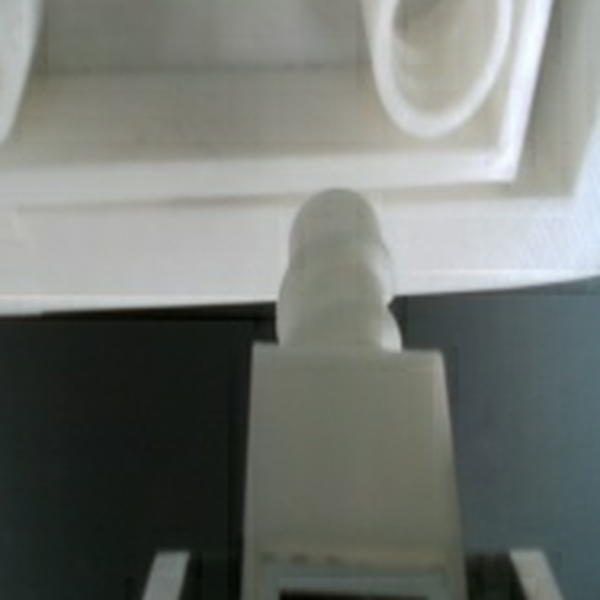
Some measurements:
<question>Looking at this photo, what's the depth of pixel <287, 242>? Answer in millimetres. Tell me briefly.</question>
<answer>Pixel <287, 242> appears at a camera distance of 145 mm.</answer>
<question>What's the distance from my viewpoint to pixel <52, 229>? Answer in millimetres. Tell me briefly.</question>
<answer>The camera sees pixel <52, 229> at a depth of 137 mm.</answer>
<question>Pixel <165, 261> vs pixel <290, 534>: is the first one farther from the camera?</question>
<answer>Yes</answer>
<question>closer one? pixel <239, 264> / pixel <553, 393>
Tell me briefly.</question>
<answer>Measured from the camera, the closer of pixel <239, 264> and pixel <553, 393> is pixel <239, 264>.</answer>
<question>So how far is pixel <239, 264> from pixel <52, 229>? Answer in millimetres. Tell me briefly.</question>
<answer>The direct distance between pixel <239, 264> and pixel <52, 229> works out to 49 mm.</answer>
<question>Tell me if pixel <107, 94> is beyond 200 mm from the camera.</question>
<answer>No</answer>
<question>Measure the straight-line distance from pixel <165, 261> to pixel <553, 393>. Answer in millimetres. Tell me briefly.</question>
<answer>The direct distance between pixel <165, 261> and pixel <553, 393> works out to 178 mm.</answer>
